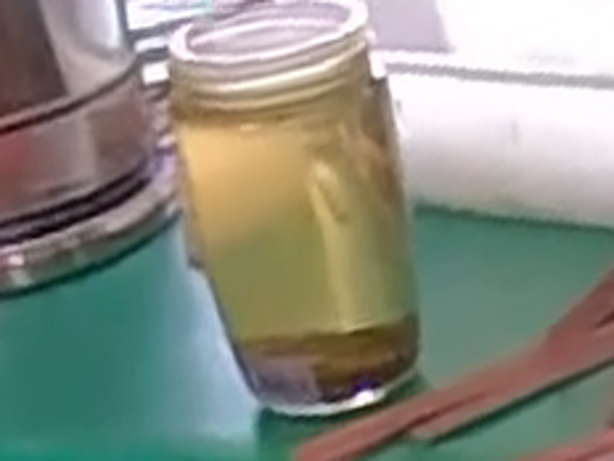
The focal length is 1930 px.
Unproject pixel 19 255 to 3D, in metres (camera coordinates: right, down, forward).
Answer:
(-0.123, 0.011, 0.856)

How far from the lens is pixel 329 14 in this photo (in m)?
0.687

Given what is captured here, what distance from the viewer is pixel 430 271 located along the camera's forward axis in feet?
2.699

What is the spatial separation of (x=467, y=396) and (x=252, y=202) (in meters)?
0.246

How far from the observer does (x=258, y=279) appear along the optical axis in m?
0.955

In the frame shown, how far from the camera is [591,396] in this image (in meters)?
0.684

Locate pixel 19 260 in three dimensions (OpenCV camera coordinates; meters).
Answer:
(-0.123, 0.014, 0.857)

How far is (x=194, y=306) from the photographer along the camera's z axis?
0.798 meters

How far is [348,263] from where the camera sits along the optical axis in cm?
95.0

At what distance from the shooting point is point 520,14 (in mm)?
999

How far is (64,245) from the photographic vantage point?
0.861 m

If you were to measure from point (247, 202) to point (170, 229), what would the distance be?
37 millimetres

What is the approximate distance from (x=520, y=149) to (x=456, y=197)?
0.042m

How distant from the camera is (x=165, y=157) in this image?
34.55 inches

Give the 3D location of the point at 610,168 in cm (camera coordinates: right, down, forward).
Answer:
(13.0, -2.7, 82.4)

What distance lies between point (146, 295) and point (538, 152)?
17.8 cm
